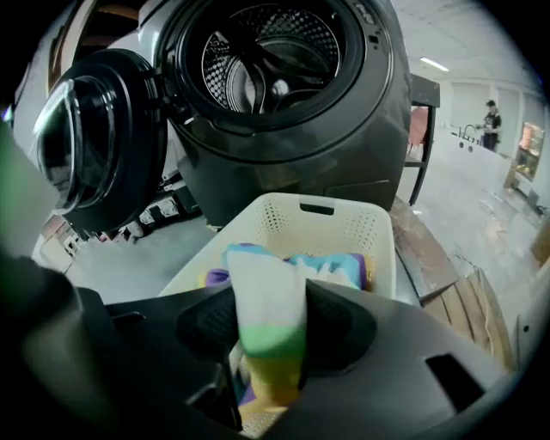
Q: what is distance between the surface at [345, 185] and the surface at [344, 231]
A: 11.4 centimeters
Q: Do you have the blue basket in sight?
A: no
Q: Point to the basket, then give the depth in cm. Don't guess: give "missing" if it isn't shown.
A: [344, 215], 22.2 centimeters
